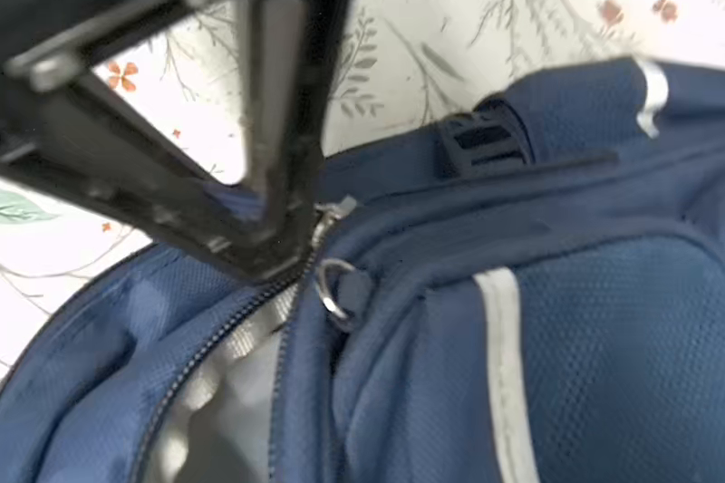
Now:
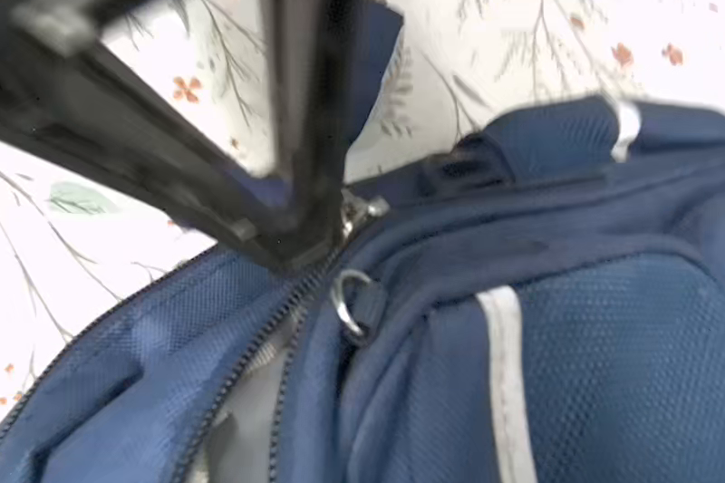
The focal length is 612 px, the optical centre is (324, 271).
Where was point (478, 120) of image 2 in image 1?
[455, 93]
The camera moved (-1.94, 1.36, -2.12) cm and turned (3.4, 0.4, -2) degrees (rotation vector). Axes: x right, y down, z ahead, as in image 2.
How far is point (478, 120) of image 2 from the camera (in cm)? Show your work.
Same point in image 1: (455, 93)
Lens distortion: small, but non-square pixels can throw off triangulation
Depth ≈ 31.1 cm
